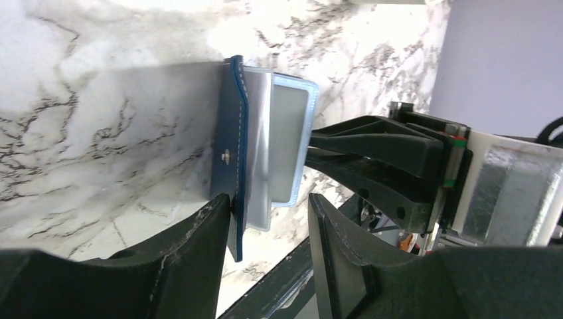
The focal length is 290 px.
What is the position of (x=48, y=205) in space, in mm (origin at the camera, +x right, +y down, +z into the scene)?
(-115, 21, 139)

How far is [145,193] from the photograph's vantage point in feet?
0.581

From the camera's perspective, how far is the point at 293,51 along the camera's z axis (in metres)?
0.248

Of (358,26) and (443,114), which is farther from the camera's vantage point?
(443,114)

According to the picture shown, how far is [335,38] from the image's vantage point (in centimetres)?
29.3

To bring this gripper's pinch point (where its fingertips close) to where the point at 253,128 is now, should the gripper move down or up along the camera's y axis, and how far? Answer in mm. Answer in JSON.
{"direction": "up", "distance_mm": 37}

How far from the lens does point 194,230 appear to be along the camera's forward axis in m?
0.093

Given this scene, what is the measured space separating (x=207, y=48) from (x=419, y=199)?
0.160 metres

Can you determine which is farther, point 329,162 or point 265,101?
point 329,162

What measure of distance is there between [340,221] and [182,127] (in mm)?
126

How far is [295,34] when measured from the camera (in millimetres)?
242

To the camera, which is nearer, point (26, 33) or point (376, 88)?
point (26, 33)

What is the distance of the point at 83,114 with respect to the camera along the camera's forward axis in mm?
139

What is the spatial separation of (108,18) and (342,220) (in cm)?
14.1

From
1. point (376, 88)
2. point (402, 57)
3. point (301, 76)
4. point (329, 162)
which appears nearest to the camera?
point (329, 162)

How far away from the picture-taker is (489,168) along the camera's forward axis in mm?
140

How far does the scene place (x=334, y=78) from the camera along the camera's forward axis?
0.312m

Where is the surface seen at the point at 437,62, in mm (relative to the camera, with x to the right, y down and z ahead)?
(339, -222, 633)

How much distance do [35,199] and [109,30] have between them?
0.286 feet

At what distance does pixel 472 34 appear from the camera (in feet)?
2.058

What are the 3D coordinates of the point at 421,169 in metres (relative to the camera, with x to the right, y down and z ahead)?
(0.077, 0.004, 0.161)

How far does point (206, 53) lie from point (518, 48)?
27.26 inches

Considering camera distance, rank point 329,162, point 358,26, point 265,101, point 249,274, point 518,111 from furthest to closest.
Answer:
1. point 518,111
2. point 358,26
3. point 249,274
4. point 329,162
5. point 265,101

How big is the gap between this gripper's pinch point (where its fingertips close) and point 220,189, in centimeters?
5.5

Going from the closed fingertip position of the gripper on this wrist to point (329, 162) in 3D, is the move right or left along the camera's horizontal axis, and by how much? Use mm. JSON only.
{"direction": "right", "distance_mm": 41}

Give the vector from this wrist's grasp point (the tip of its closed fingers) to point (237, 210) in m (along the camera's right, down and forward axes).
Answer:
(-0.017, 0.006, 0.000)

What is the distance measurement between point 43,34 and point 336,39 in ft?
0.804
